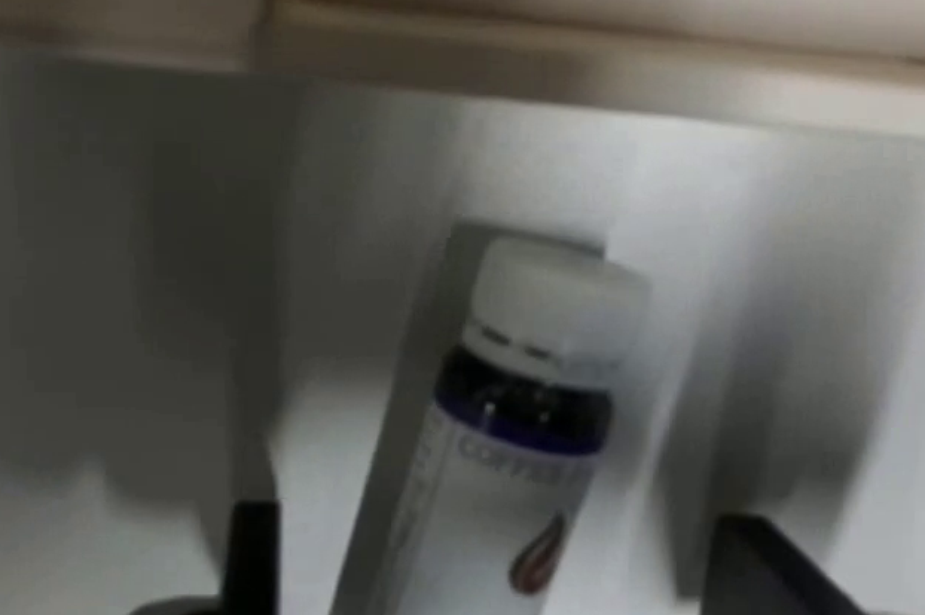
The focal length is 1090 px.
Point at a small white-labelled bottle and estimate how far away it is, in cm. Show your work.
Position in the image: (475, 574)
Edges: (410, 476), (568, 535)
Span in pixels = sqrt((568 - 410)^2 + (535 - 476)^2) = 169 px
Physical span ≈ 2.3 cm
Distance = focal length * physical span / span in pixels = 1090 * 2.3 / 169 = 14.8 cm
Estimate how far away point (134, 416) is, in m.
0.157
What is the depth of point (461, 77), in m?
0.124
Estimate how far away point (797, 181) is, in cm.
14.8
